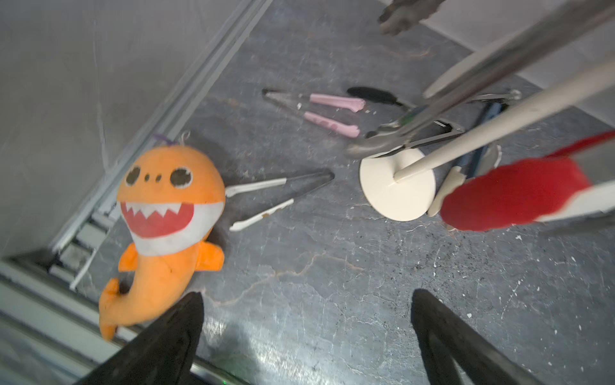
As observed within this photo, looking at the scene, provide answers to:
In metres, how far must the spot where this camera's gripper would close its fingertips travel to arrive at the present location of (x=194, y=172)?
0.208

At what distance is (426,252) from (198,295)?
358 mm

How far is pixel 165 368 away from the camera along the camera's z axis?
0.256ft

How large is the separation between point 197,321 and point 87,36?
353mm

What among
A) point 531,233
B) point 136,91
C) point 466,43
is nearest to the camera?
point 136,91

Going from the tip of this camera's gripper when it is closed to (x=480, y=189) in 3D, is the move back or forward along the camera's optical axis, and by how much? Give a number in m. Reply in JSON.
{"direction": "forward", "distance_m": 0.046}

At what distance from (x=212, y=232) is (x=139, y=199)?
105 mm

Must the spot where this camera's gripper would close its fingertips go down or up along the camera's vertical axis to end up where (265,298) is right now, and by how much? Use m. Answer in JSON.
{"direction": "down", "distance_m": 0.099}

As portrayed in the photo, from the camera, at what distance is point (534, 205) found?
0.115 meters

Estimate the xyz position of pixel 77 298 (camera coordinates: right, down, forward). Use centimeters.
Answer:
(-28.6, 13.4, 26.8)

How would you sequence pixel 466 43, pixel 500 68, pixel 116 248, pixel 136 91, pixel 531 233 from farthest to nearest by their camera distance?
1. pixel 466 43
2. pixel 531 233
3. pixel 136 91
4. pixel 116 248
5. pixel 500 68

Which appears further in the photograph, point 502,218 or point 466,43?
point 466,43

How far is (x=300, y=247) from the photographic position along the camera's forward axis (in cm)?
32.4

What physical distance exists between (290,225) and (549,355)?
17.67 inches

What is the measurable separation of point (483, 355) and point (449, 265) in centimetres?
35.2

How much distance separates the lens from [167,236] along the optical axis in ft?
0.753

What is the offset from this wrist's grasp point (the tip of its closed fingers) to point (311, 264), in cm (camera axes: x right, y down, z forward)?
(0.6, 6.2, 22.5)

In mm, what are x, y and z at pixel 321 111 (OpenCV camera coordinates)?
(26, -123, 390)

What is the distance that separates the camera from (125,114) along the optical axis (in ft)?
1.133

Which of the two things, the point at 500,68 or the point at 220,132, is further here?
the point at 220,132

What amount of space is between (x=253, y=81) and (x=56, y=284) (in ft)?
1.249

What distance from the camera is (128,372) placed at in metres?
0.059

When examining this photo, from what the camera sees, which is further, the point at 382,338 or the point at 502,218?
the point at 382,338

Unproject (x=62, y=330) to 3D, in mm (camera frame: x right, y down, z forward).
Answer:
(-292, 165, 257)

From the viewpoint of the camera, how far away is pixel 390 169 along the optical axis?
37.5cm

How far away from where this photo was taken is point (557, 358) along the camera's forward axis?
0.337 meters

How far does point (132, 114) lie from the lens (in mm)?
358
